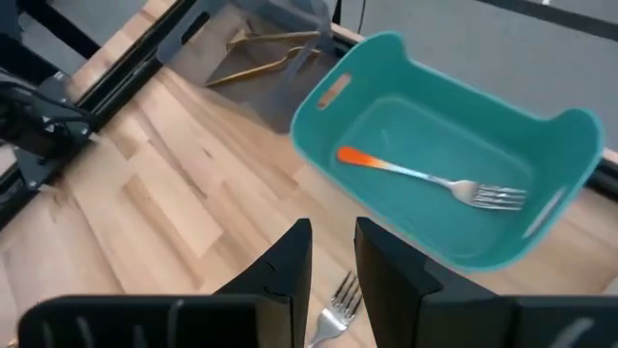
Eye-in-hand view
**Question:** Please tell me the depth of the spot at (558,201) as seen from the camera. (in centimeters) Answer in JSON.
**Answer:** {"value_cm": 19.8}

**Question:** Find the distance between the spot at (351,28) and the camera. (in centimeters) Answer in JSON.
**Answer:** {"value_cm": 155.8}

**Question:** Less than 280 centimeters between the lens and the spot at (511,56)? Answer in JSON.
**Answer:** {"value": true}

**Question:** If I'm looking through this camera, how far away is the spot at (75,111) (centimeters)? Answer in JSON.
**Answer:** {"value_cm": 48.2}

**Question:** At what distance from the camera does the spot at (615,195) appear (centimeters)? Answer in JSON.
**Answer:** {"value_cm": 24.5}

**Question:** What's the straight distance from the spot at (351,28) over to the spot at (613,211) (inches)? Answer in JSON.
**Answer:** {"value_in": 59.7}

